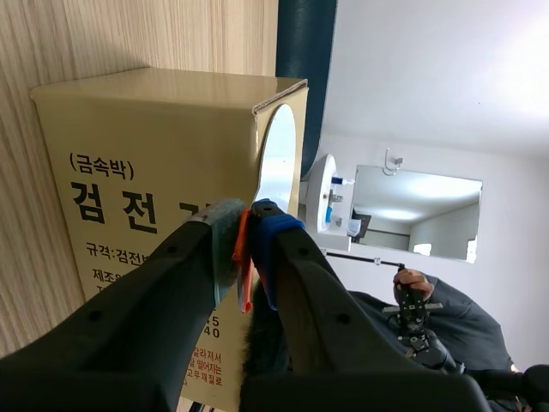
- Determine whether the spot at pixel [512, 214] or the spot at pixel [122, 316] is closer to the camera.
- the spot at pixel [122, 316]
- How far away from the viewer does the spot at pixel [499, 164] sit?
- 2.48 m
- What depth does the camera see the spot at pixel [265, 132] at?
- 0.13 m
- Guess how far the spot at pixel [222, 83] is from the lens.
- 0.17 m
- Could you estimate how far the spot at pixel [515, 325] is from the camera?
- 2.30 m
